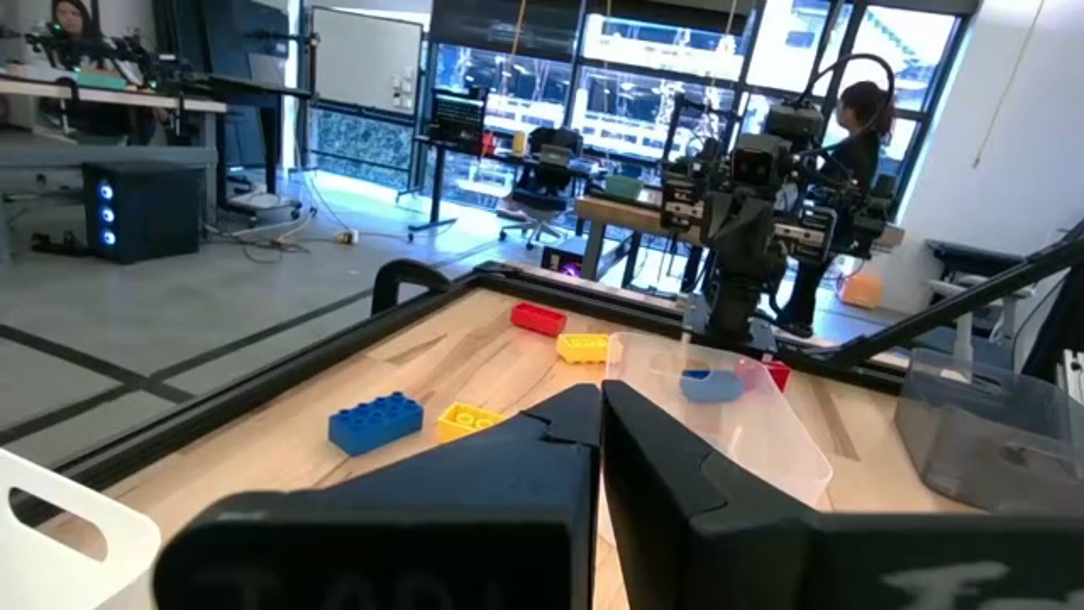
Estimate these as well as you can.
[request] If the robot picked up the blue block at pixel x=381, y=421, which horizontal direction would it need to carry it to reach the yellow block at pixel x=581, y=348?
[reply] Right.
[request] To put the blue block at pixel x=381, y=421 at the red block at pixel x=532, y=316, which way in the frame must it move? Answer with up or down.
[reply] Up.
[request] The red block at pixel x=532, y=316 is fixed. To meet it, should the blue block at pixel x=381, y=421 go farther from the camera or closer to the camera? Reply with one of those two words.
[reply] Farther.
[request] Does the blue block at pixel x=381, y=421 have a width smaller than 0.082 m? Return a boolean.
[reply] True
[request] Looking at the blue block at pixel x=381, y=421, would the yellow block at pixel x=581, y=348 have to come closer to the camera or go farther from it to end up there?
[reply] Closer.
